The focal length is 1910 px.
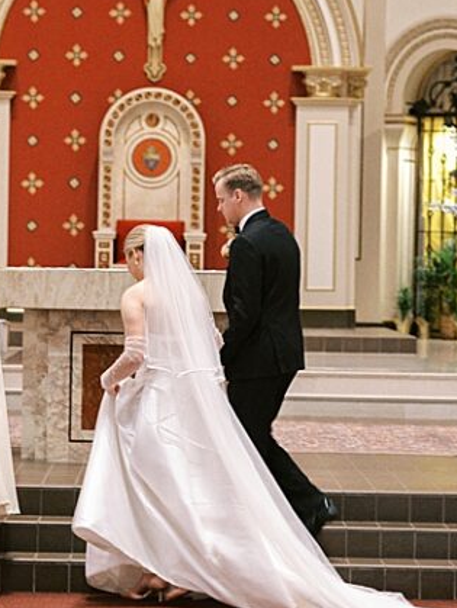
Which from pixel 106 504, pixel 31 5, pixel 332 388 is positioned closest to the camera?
pixel 106 504

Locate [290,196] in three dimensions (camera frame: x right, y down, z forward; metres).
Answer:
(0.59, -1.02, 18.16)

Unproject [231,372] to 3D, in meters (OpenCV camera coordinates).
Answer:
(0.01, 0.29, 8.06)

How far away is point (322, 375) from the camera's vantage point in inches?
558

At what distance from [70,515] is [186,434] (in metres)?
1.15

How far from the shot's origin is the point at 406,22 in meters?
18.3

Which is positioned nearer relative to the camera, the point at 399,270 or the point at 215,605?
the point at 215,605

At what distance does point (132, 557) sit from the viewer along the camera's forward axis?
7676mm

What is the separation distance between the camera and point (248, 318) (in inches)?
313

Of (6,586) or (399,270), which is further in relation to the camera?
(399,270)

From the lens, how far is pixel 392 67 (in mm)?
18286

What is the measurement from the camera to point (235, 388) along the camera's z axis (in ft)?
26.5

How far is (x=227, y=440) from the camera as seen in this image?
7661mm

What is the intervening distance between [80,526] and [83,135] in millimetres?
10810

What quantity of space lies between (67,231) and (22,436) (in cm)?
839

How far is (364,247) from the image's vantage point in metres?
18.4

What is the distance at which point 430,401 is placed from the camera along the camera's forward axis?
13.5 meters

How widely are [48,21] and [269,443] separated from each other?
1056cm

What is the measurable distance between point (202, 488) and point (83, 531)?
20.0 inches

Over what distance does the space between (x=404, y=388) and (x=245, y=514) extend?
21.3 feet

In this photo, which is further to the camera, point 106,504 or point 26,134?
point 26,134

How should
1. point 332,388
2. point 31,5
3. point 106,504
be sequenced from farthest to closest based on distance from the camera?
point 31,5 > point 332,388 > point 106,504

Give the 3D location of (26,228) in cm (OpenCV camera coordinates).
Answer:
(-191, -71, 1804)
